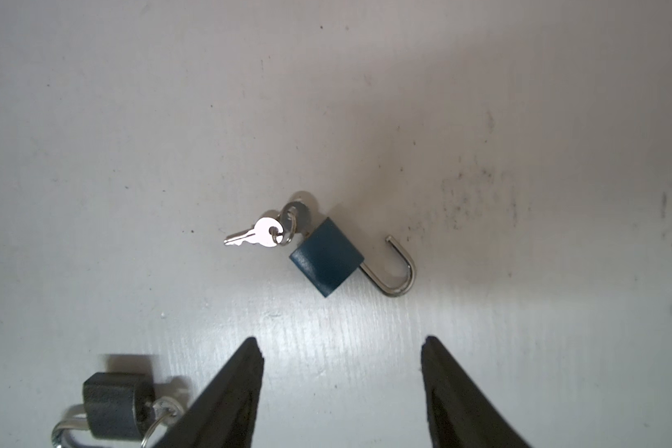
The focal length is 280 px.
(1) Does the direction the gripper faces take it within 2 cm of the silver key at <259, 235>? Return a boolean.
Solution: false
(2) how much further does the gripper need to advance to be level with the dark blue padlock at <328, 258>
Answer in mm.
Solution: 36 mm
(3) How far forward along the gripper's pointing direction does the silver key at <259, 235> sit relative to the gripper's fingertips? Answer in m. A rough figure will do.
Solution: 0.05 m
